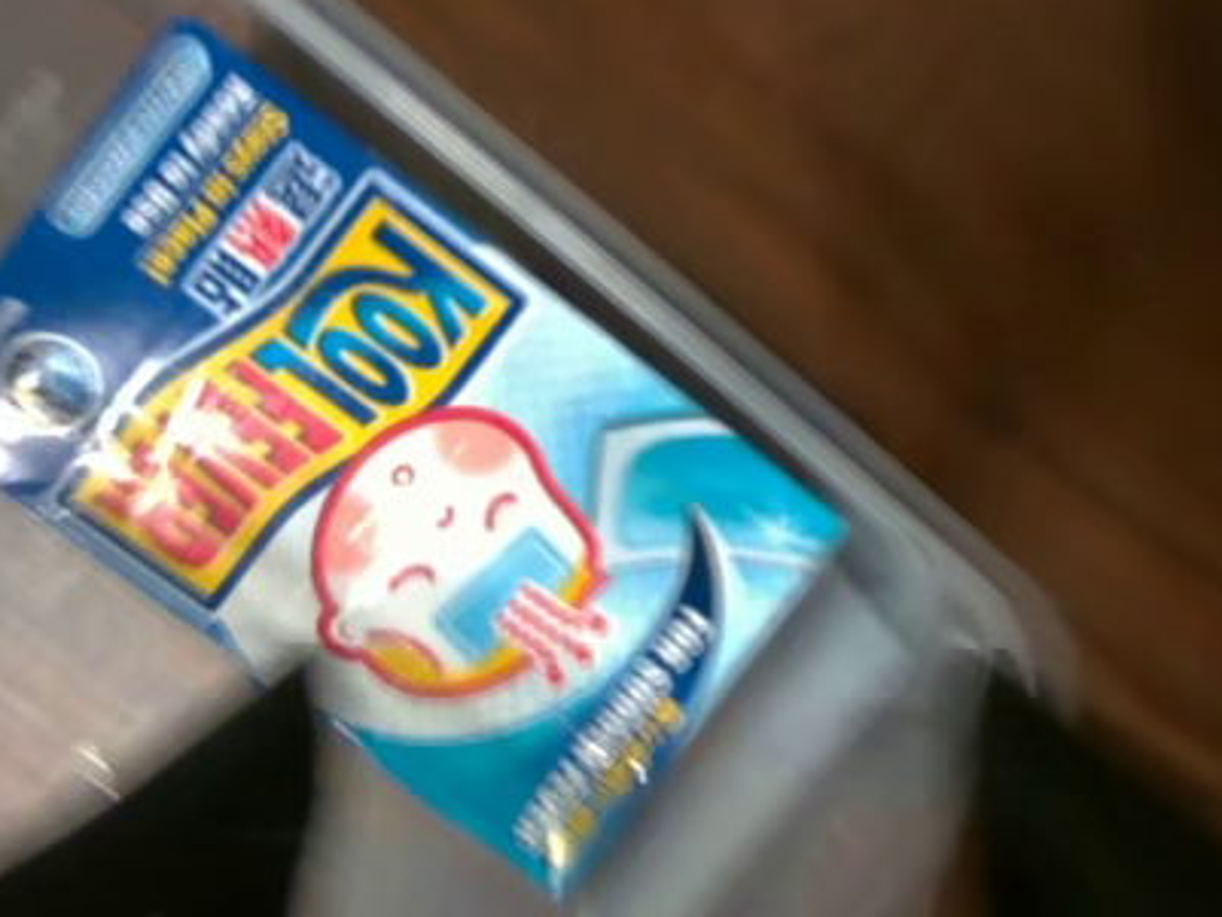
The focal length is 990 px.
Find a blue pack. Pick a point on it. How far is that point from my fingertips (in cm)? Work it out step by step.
Where the fingertips would meet: at (644, 727), depth ~ 9.5 cm
Blue pack: at (260, 373), depth ~ 19.9 cm
Forward = object depth - fingertip depth = 19.9 - 9.5 = 10.4 cm
Right of the fingertips ~ -7.8 cm
Down from the fingertips ~ -3.3 cm
Distance = sqrt(forward**2 + right**2 + down**2) = sqrt(10.4**2 + (-7.8)**2 + (-3.3)**2) = 13.4 cm
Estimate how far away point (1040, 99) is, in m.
0.236
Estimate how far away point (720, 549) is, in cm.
20.9
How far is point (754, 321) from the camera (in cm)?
23.7
